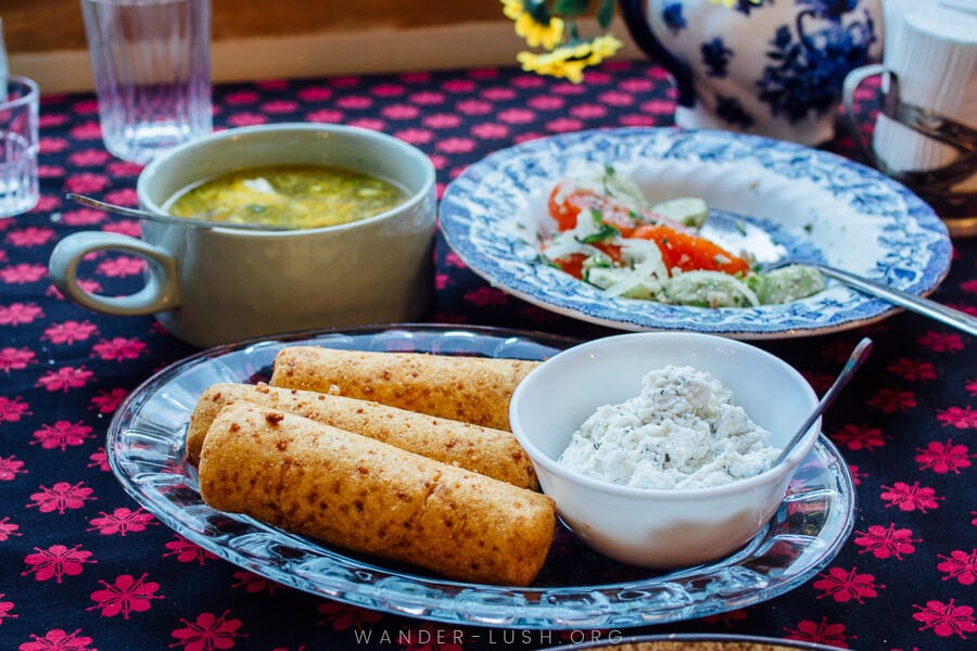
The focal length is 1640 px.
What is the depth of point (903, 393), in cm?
68.2
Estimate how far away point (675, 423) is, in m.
0.558
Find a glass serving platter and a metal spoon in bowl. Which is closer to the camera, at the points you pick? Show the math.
Glass serving platter: pixel (438, 596), depth ~ 52.1 cm
Metal spoon in bowl: pixel (167, 218), depth ~ 67.3 cm
Depths: 52.1 < 67.3
Closer to the camera: glass serving platter
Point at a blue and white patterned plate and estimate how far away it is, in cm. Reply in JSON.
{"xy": [727, 183], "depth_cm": 81.8}
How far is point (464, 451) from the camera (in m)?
0.577
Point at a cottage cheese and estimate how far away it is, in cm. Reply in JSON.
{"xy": [672, 435], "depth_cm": 55.3}
